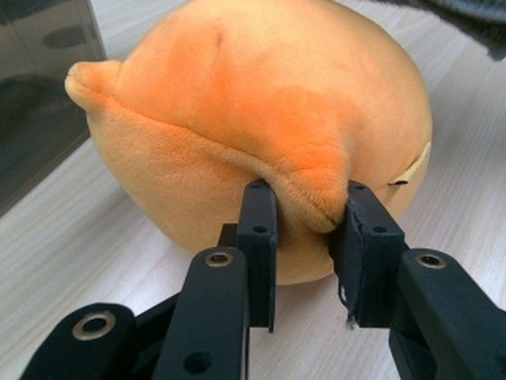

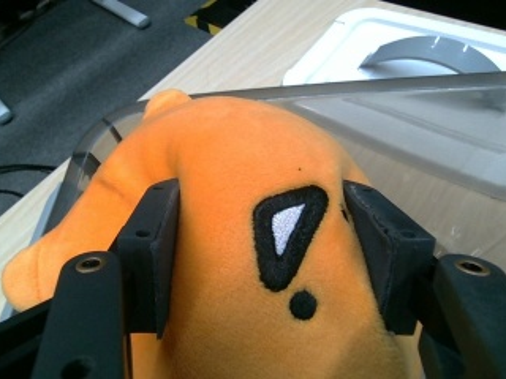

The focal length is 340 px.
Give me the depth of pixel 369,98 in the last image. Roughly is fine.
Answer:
about 168 mm
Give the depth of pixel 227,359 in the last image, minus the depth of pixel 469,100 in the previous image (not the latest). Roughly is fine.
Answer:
-172 mm
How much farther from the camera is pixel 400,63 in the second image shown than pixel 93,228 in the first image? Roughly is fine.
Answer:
157 mm
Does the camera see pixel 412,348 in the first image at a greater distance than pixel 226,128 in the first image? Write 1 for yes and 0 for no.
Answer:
0
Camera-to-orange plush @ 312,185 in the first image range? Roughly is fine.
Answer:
about 79 mm
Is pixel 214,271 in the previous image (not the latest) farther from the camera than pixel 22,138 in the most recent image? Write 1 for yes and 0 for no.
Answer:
0
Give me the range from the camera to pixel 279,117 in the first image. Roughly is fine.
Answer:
about 85 mm
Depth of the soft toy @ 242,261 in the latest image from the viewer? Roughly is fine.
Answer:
about 81 mm
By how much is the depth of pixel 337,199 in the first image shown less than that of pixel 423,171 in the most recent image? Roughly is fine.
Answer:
207 mm
